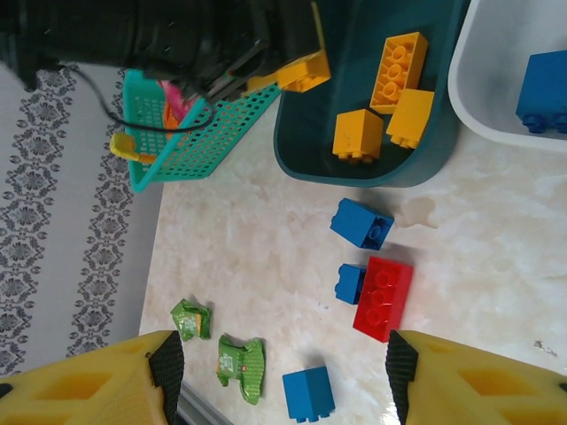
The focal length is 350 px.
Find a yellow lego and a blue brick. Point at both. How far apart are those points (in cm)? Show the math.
Yellow lego: at (404, 52), depth ~ 29.6 cm
Blue brick: at (351, 274), depth ~ 29.8 cm
Offset in the image plane ~ 19.6 cm
Depth offset = 29.8 - 29.6 = 0.2 cm
Total distance = sqrt(offset in the image plane**2 + depth offset**2) = sqrt(19.6**2 + 0.2**2) = 19.6 cm
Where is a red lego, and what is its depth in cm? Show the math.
Location: (388, 278)
Edges: (373, 336), (392, 261)
Span in the image = sqrt((392 - 373)**2 + (336 - 261)**2) = 77 px
Actual span ~ 6.4 cm
Depth = focal length * actual span / span in the image = 350 * 6.4 / 77 = 29.1 cm
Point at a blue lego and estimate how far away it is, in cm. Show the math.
Location: (310, 398)
Edges: (286, 400), (331, 391)
Span in the image = sqrt((331 - 286)**2 + (400 - 391)**2) = 46 px
Actual span ~ 4.4 cm
Depth = focal length * actual span / span in the image = 350 * 4.4 / 46 = 33.5 cm
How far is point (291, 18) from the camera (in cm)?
22.5
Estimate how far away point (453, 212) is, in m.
0.274
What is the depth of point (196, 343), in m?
0.512
